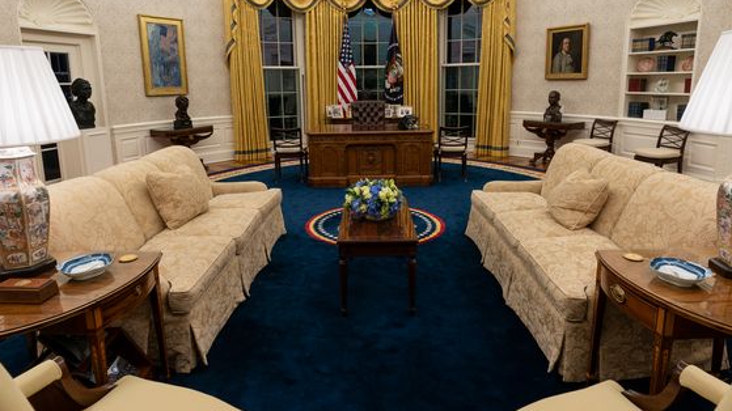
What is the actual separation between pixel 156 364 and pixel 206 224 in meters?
1.19

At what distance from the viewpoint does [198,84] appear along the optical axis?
8.42 m

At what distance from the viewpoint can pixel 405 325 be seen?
314cm

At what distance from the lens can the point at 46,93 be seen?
6.65ft

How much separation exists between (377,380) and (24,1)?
604 centimetres

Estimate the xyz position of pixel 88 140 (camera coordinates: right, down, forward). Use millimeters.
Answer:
(-3505, -816, 6928)

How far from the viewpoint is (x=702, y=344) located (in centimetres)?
256

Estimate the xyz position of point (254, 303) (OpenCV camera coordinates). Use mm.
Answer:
(-710, 625, 3466)

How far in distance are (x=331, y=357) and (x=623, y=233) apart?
72.1 inches

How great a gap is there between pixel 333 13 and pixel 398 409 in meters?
7.75

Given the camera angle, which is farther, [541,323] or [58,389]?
[541,323]

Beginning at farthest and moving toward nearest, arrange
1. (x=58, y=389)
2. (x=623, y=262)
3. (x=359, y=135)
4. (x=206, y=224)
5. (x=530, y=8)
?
1. (x=530, y=8)
2. (x=359, y=135)
3. (x=206, y=224)
4. (x=623, y=262)
5. (x=58, y=389)

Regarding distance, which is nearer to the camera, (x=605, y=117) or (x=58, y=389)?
(x=58, y=389)

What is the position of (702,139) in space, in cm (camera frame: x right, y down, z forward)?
(403, -79, 641)

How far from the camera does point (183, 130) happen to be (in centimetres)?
765

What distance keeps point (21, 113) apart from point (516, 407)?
2.27m

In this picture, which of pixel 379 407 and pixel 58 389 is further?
pixel 379 407

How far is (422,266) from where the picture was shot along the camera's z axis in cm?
408

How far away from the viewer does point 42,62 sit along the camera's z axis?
2.06 metres

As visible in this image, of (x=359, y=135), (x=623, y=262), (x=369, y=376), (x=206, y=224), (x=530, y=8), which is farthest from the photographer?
(x=530, y=8)

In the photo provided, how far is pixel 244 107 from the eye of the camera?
8.80 metres

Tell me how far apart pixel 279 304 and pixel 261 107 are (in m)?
6.06

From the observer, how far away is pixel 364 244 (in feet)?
10.7
